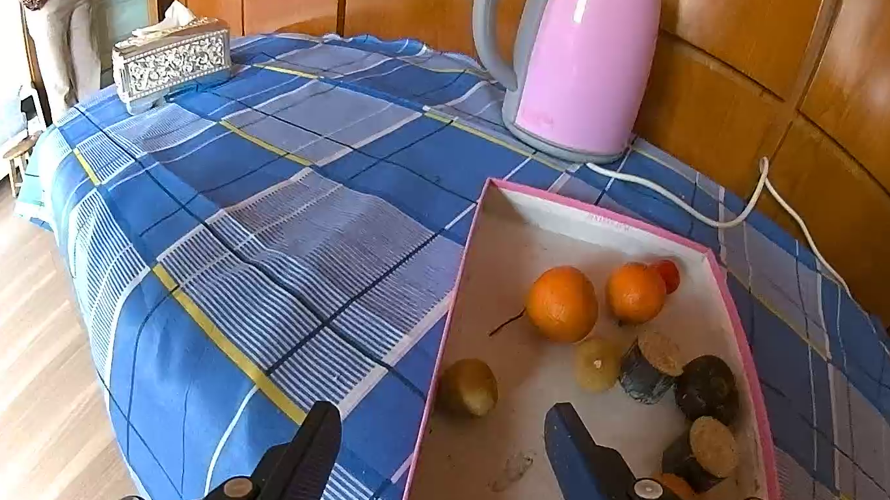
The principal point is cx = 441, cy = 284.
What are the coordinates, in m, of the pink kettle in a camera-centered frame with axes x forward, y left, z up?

(0.282, -0.130, 0.239)

